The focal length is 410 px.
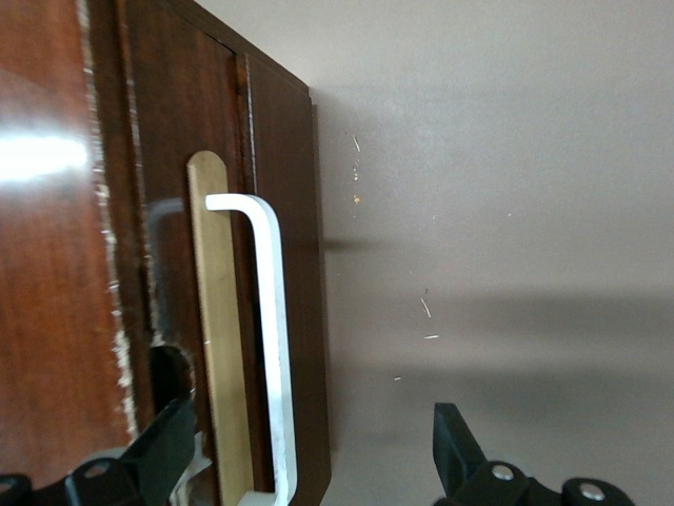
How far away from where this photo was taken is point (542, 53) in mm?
281

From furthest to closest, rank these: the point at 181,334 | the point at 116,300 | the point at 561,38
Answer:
the point at 561,38, the point at 181,334, the point at 116,300

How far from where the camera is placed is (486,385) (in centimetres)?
32.2

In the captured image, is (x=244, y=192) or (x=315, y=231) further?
(x=315, y=231)

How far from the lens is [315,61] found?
327 millimetres

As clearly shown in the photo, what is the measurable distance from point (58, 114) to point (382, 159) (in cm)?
22.5

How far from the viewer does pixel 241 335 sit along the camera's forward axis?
215 mm

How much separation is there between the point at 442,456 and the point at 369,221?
21.9 cm

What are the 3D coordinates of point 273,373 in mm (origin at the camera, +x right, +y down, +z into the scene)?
(-32, 55, 192)

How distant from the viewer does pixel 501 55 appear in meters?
0.29

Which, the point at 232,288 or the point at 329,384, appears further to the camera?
the point at 329,384

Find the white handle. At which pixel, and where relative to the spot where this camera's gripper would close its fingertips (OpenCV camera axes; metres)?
[273,348], offset (-0.021, -0.020, 0.026)

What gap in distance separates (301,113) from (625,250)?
250mm

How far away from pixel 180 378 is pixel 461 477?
0.12m

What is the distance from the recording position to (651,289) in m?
0.28

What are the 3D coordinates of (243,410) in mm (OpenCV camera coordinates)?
(-51, 81, 216)

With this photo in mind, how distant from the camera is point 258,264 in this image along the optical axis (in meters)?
0.19

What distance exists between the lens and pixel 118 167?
146 millimetres
